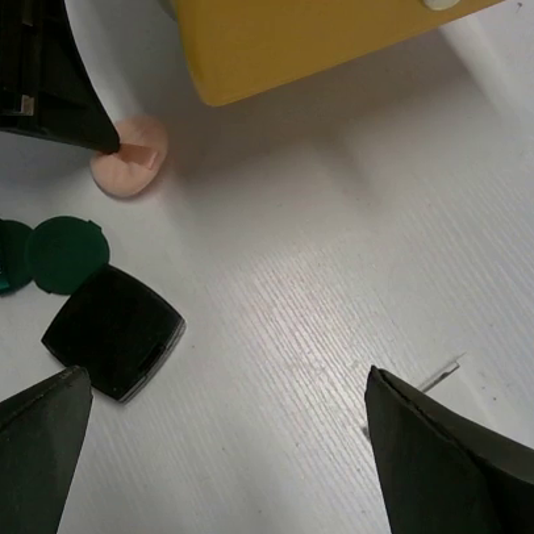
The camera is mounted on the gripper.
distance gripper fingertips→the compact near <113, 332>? 6.8 in
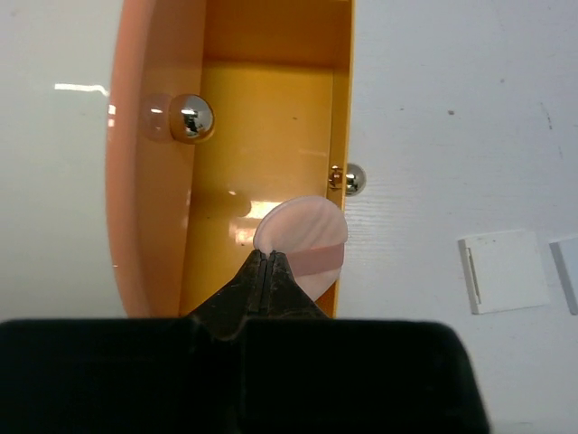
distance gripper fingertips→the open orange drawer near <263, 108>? 6.8 in
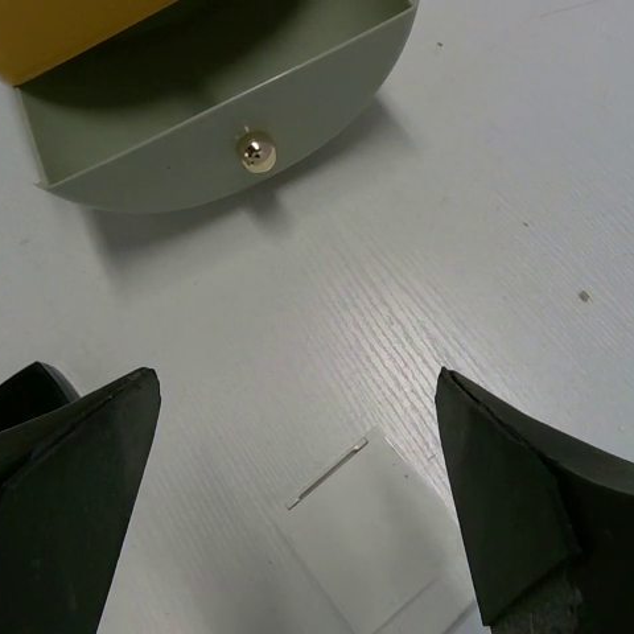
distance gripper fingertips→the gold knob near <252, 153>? 7.2 in
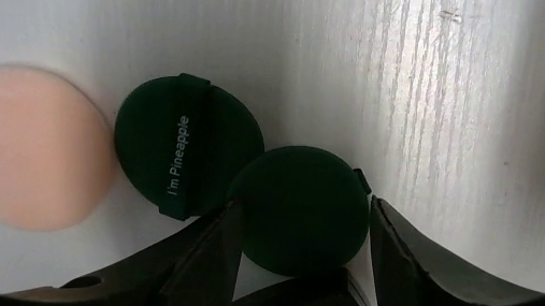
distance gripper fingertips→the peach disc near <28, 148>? 3.9 in
